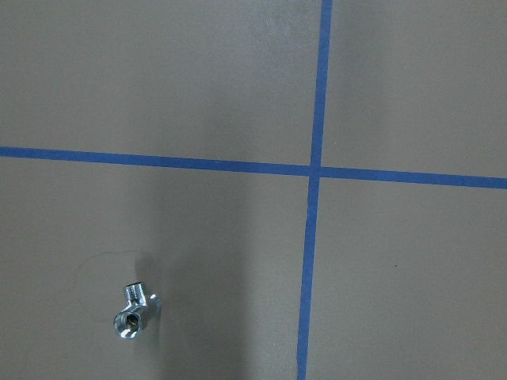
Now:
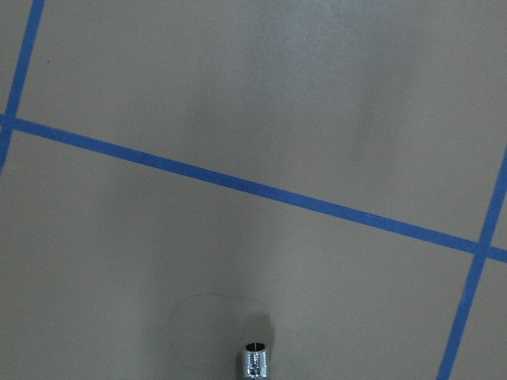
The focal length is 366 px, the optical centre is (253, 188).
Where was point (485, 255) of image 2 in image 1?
[318, 175]
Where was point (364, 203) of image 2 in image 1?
[211, 153]
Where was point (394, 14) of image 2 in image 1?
out of view
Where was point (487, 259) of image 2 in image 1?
[321, 177]
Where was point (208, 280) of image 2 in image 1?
[99, 241]
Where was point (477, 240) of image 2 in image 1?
[309, 164]
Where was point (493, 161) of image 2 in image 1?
[307, 97]
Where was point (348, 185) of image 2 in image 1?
[195, 141]
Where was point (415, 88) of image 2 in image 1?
[232, 52]
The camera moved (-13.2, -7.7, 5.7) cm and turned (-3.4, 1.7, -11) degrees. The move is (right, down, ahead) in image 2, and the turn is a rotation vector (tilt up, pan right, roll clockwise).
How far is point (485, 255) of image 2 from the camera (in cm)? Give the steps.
Same point in image 1: (318, 175)
Lens distortion: small
With the camera's turn undone = (318, 175) rotated by (3.4, -1.7, 11) degrees = (310, 165)
Parallax in x = 310 - 485 = -175 px
Pixels from centre = 310 - 253 = 57 px
Depth = (focal length * move right - pixels from centre * move ahead) / parallax = (366 * (-13.2) - 57 * 5.7) / (-175) = (-4831.2 - 324.9) / (-175) = -5156.1 / (-175) = 29.5 cm
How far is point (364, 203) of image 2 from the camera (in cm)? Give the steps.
Same point in image 1: (211, 153)
Lens distortion: small
With the camera's turn undone = (211, 153) rotated by (3.4, -1.7, 11) degrees = (209, 122)
Parallax in x = 209 - 364 = -155 px
Pixels from centre = 209 - 253 = -44 px
Depth = (focal length * move right - pixels from centre * move ahead) / parallax = (366 * (-13.2) - (-44) * 5.7) / (-155) = (-4831.2 - (-250.8)) / (-155) = -4580.4 / (-155) = 29.6 cm
